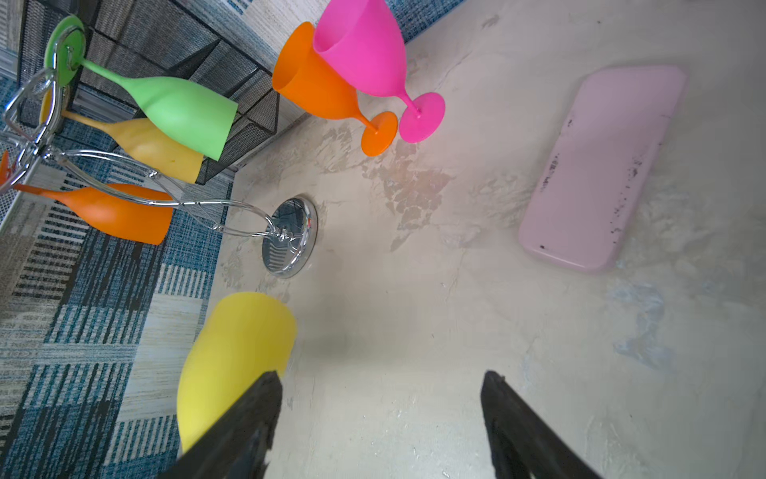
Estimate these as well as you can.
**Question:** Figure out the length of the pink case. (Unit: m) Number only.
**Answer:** 0.168

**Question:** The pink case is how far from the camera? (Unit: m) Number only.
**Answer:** 0.221

